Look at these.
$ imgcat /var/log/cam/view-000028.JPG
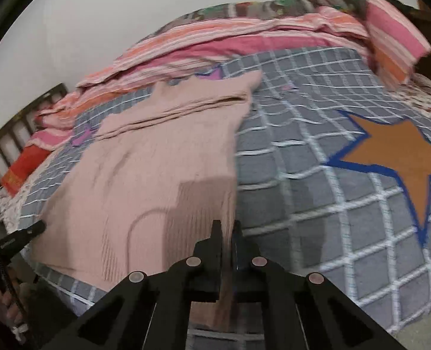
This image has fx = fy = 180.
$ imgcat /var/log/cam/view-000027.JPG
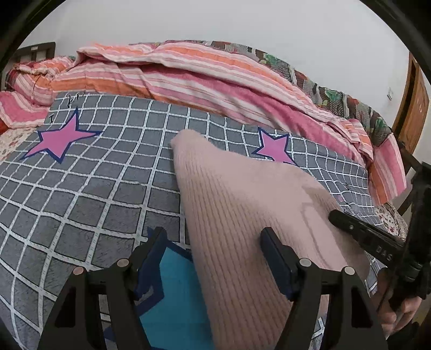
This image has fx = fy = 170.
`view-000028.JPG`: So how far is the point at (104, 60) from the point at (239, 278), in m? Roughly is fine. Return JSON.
{"value_m": 1.14}
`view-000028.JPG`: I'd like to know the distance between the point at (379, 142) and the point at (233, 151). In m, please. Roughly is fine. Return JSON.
{"value_m": 0.16}
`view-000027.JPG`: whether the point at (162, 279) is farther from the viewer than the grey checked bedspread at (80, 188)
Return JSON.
{"value": false}
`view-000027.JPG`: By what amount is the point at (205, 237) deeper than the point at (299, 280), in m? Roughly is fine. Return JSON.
{"value_m": 0.06}
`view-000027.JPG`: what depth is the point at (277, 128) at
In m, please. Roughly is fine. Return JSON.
{"value_m": 0.38}
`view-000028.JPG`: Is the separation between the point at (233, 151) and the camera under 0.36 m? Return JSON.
{"value": true}
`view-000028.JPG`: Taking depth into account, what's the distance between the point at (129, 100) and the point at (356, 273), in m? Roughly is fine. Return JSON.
{"value_m": 0.64}
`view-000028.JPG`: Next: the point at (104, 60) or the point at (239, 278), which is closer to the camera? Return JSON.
{"value": "point at (239, 278)"}
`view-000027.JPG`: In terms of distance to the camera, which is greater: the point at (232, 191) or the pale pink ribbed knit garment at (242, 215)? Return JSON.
{"value": "point at (232, 191)"}
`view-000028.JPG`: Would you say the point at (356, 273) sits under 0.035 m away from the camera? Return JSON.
{"value": false}
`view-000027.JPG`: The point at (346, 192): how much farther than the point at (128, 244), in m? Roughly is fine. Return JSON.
{"value_m": 0.21}
